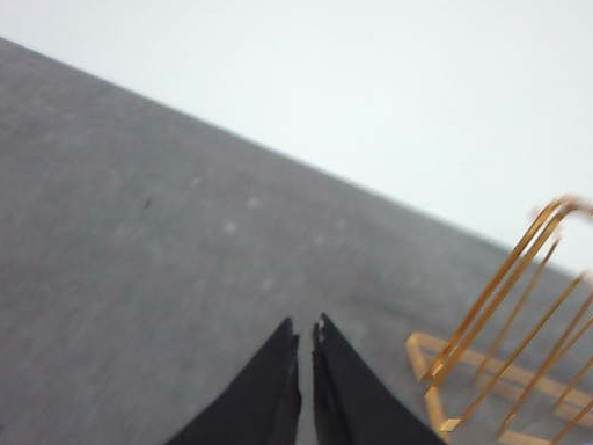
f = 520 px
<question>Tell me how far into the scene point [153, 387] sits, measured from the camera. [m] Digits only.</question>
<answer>0.303</answer>
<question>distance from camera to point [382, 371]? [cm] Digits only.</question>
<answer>40.5</answer>
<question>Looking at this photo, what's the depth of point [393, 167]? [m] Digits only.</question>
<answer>0.759</answer>
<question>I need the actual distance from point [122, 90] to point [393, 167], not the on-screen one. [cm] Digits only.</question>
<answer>38.8</answer>
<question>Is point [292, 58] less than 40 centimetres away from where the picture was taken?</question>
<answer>No</answer>
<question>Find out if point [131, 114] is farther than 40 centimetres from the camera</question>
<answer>Yes</answer>
